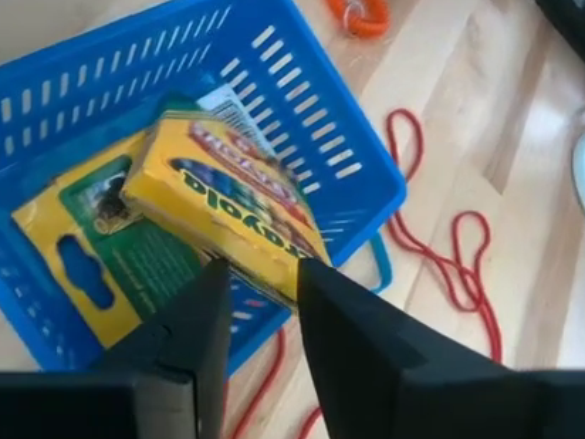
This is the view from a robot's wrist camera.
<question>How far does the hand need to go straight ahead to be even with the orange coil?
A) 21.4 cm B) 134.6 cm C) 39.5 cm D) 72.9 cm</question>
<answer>A</answer>
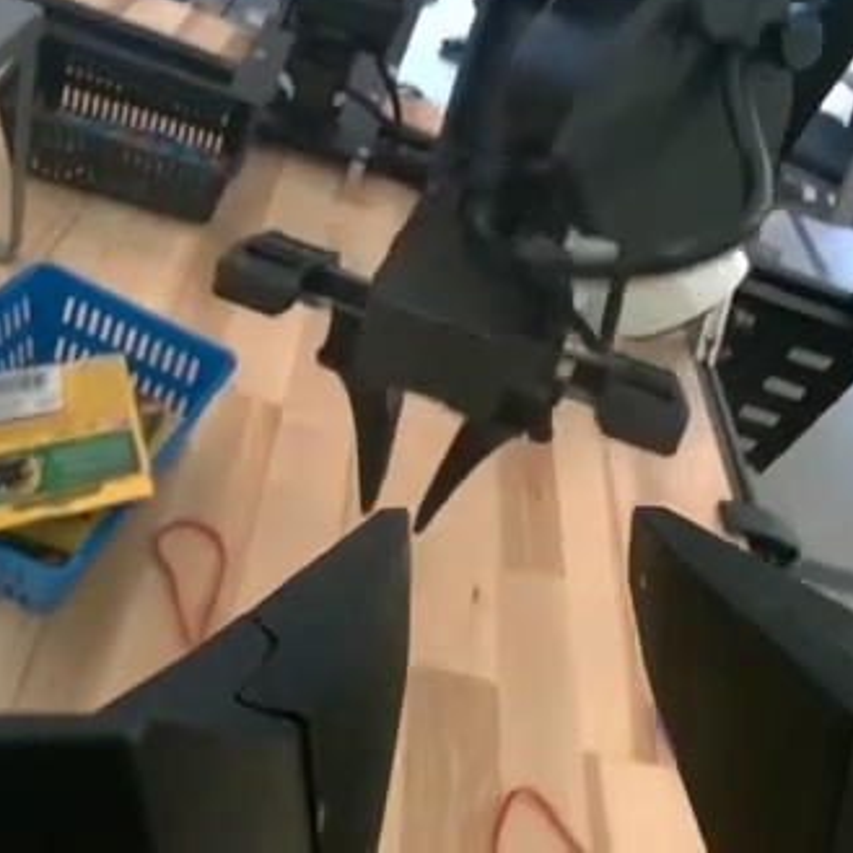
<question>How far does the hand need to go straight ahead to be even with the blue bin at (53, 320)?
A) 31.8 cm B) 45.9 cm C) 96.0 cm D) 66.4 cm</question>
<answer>A</answer>
